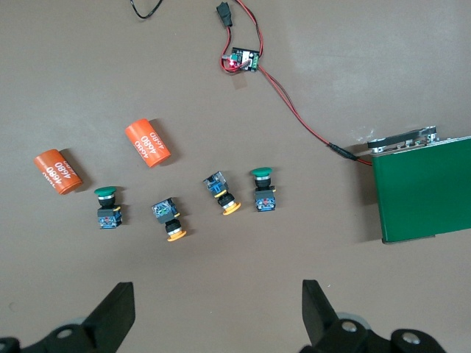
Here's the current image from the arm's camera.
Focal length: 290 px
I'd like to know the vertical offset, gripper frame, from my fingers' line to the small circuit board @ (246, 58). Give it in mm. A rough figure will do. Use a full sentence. In the gripper's frame, the small circuit board's up/down displacement from the approach line is 245 mm up.
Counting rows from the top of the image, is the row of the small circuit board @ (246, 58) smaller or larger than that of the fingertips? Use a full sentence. The row number is smaller for the small circuit board @ (246, 58).
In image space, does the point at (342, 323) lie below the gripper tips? Yes.
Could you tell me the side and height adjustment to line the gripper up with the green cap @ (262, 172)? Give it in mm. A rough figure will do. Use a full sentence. The alignment correction needed for the green cap @ (262, 172) in the gripper's frame is 54 mm right and 44 mm up.
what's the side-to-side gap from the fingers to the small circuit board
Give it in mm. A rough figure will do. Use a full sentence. I need to move sideways to line up with the small circuit board, and the move is 24 mm right.
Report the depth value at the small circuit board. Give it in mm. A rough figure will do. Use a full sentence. The camera sees the small circuit board at a depth of 500 mm.
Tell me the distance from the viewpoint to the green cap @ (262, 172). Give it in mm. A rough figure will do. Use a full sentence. The estimated depth of the green cap @ (262, 172) from the camera is 515 mm.
